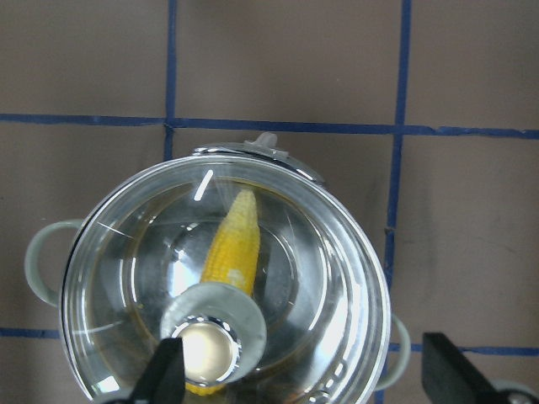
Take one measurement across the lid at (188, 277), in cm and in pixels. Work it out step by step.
Physical size ≈ 24.0 cm
Edges: (64, 278), (383, 277)
Apparent size = √((383 - 64)² + (278 - 277)²) = 319 px
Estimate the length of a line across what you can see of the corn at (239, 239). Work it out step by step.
Physical size ≈ 3.9 cm
Edges: (216, 233), (259, 245)
Apparent size = √((259 - 216)² + (245 - 233)²) = 45 px
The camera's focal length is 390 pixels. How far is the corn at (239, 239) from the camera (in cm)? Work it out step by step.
Distance from the camera = focal length × physical size / apparent size = 390 × 3.9 / 45 = 33.8 cm
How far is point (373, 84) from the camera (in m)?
0.41
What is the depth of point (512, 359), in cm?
42.7
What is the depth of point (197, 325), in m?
0.23
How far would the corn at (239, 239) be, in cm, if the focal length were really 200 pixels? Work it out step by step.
Distance from the camera = focal length × physical size / apparent size = 200 × 3.9 / 45 = 17.3 cm
